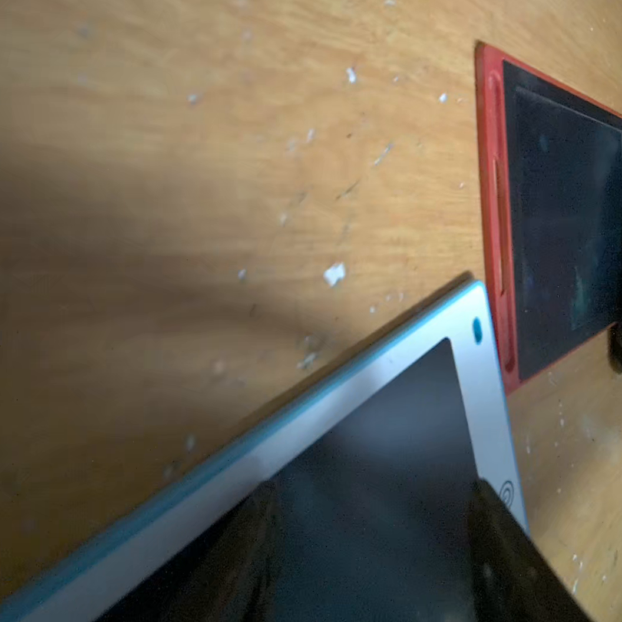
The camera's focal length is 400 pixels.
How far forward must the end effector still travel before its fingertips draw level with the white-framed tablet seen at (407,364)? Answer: 40 millimetres
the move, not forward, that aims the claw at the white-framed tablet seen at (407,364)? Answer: right: 15 millimetres / up: 5 millimetres
